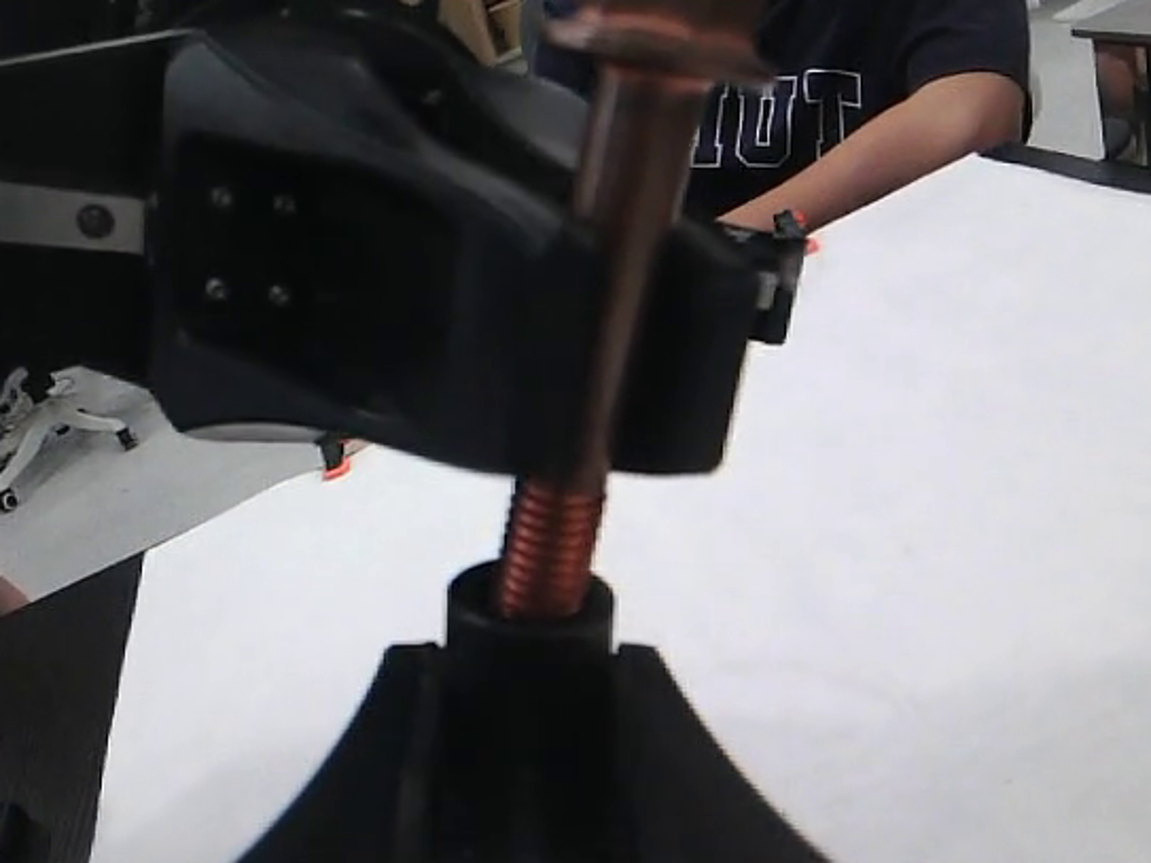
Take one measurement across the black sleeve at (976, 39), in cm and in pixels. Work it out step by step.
Real size ≈ 9.4 cm
Opposite edges: (904, 39), (1029, 39)
Size in the image = 1029 − 904 = 125 px
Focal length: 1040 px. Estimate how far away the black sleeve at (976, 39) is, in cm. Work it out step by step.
Distance from the camera = focal length × real size / size in the image = 1040 × 9.4 / 125 = 78.2 cm
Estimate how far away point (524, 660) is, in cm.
10.2
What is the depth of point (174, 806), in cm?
44.4
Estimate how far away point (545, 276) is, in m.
0.10
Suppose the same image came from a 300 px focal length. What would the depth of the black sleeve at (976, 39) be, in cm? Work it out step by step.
Distance from the camera = focal length × real size / size in the image = 300 × 9.4 / 125 = 22.6 cm
